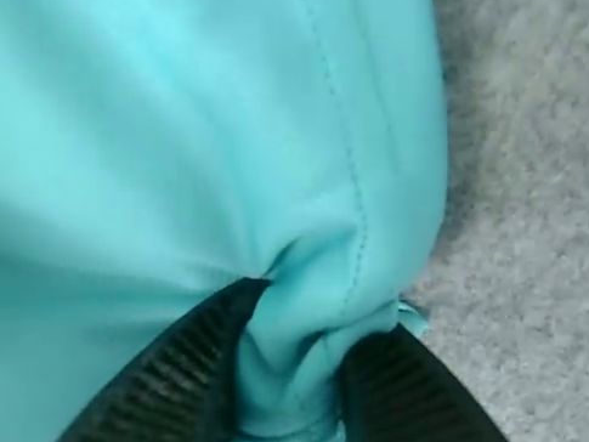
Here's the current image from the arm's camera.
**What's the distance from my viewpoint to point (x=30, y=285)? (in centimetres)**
12.8 centimetres

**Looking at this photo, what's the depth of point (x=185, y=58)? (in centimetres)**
9.8 centimetres

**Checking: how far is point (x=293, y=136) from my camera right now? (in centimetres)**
10.0 centimetres

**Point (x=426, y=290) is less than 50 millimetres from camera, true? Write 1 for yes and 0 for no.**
0

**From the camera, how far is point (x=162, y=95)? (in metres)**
0.103 metres

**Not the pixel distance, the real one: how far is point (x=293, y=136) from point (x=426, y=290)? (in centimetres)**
4.6 centimetres

